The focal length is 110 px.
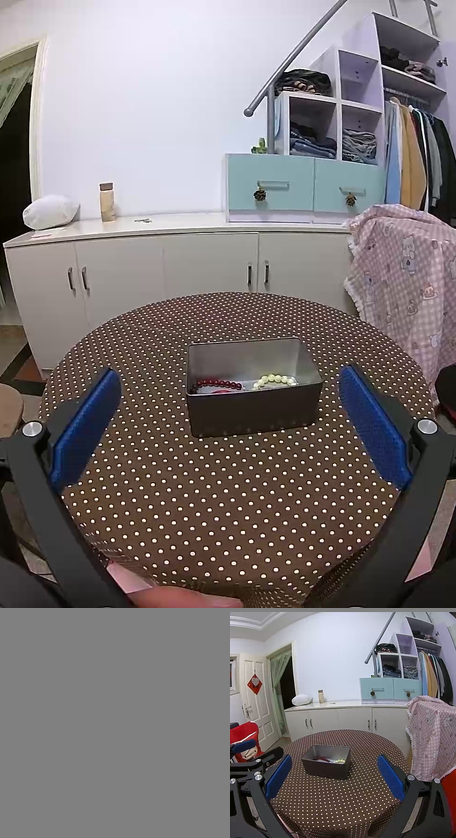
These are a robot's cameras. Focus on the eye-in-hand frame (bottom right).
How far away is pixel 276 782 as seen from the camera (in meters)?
0.066

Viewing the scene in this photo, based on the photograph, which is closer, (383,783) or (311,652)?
(383,783)

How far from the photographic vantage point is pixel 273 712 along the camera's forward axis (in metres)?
2.068

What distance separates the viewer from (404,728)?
3.395ft

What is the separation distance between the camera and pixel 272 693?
6.506 feet

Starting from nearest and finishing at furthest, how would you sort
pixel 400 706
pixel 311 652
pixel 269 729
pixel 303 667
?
1. pixel 400 706
2. pixel 311 652
3. pixel 303 667
4. pixel 269 729

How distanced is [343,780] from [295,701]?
4.902ft

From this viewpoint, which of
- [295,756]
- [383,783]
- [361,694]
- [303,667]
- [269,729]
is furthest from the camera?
[269,729]

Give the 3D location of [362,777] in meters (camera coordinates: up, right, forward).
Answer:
(-0.161, 0.064, 0.298)

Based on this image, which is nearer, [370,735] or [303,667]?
[370,735]

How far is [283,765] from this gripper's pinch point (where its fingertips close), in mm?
63

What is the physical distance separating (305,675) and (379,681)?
1.189m

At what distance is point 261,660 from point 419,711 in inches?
108.98

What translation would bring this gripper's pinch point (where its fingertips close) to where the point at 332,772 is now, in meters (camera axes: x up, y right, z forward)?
(-0.103, -0.019, 0.165)

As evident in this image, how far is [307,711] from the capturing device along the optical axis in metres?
1.249

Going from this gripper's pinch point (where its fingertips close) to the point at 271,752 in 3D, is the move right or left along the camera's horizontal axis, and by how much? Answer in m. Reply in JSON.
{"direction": "left", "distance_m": 0.084}

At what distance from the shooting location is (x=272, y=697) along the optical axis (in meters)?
1.985

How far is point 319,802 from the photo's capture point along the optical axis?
219mm

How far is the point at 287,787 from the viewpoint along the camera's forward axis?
0.258 m

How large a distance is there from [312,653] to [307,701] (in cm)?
81.6

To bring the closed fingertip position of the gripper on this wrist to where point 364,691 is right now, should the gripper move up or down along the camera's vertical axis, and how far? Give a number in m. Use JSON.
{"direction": "up", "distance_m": 0.398}

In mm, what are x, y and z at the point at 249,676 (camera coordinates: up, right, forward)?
(891, -1646, 1228)

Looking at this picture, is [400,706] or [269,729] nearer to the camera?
[400,706]

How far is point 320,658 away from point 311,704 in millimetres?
759

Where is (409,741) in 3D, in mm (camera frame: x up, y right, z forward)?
(-191, 781, 1065)

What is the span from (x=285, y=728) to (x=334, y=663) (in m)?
1.954

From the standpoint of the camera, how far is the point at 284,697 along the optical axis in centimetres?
219.7
